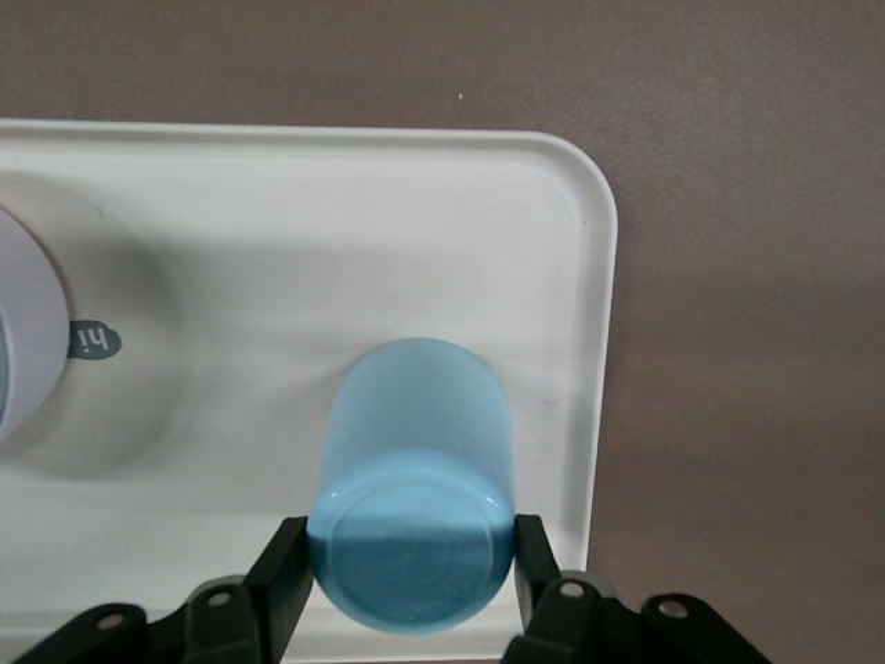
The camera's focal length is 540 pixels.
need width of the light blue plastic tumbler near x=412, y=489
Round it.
5 centimetres
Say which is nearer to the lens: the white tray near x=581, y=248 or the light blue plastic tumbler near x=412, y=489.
the light blue plastic tumbler
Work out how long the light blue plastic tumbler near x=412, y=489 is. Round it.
10 centimetres
